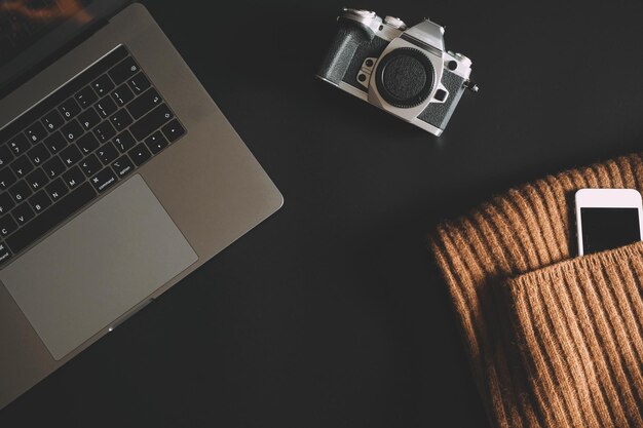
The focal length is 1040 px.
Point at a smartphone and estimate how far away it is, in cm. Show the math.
Pixel: (608, 219)
Opposite edges: (577, 234), (642, 202)
Apparent size = √((642 - 577)² + (234 - 202)²) = 72 px
Physical size ≈ 6.4 cm
Depth = focal length × physical size / apparent size = 1040 × 6.4 / 72 = 92.4 cm
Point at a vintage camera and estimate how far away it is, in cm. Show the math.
Pixel: (398, 67)
Opposite edges: (334, 40), (461, 95)
Apparent size = √((461 - 334)² + (95 - 40)²) = 138 px
Physical size ≈ 12.5 cm
Depth = focal length × physical size / apparent size = 1040 × 12.5 / 138 = 94.2 cm
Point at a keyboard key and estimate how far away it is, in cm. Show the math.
Pixel: (50, 219)
Opposite edges: (9, 247), (92, 189)
Apparent size = √((92 - 9)² + (247 - 189)²) = 101 px
Physical size ≈ 9.1 cm
Depth = focal length × physical size / apparent size = 1040 × 9.1 / 101 = 93.7 cm
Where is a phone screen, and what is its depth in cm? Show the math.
Pixel: (609, 228)
Opposite edges: (582, 233), (638, 224)
Apparent size = √((638 - 582)² + (233 - 224)²) = 57 px
Physical size ≈ 5.0 cm
Depth = focal length × physical size / apparent size = 1040 × 5.0 / 57 = 91.2 cm
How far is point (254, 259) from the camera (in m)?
0.957
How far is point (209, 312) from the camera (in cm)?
95.5
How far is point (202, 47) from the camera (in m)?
0.976
